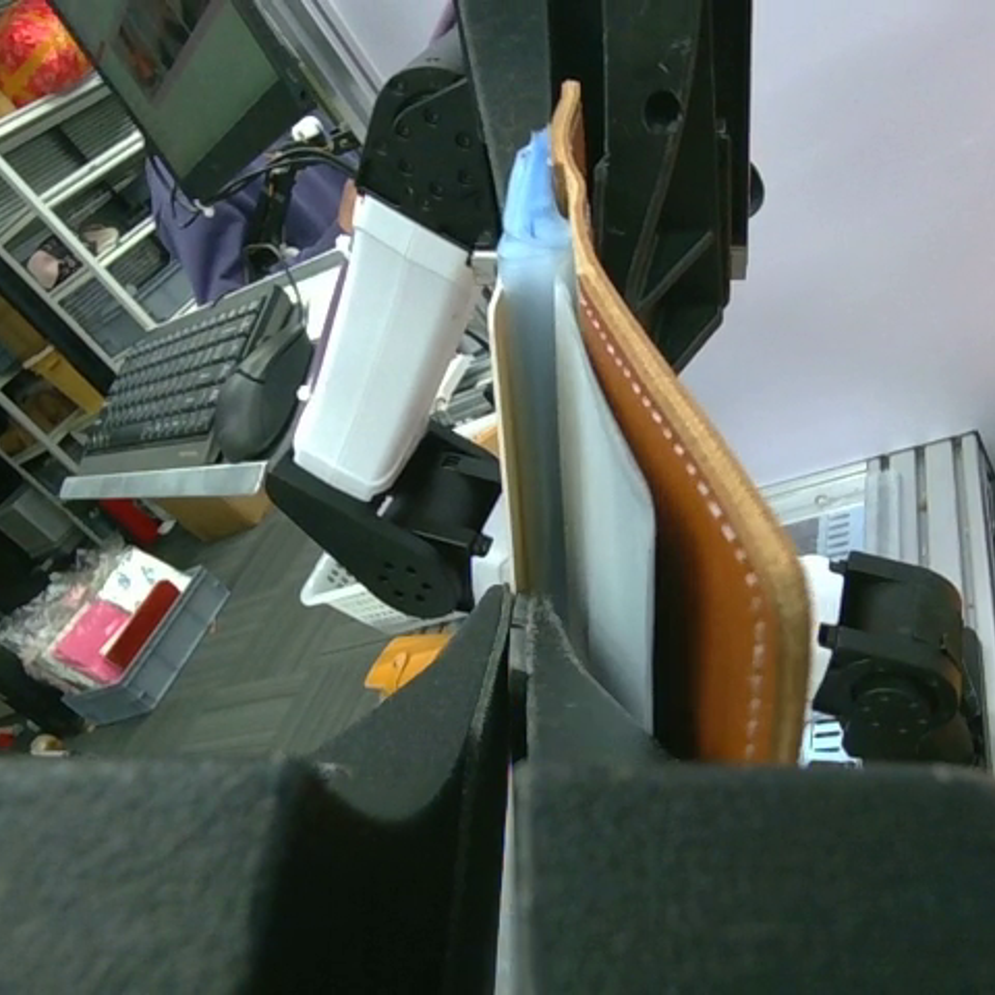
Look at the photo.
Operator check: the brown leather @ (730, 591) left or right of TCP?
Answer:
right
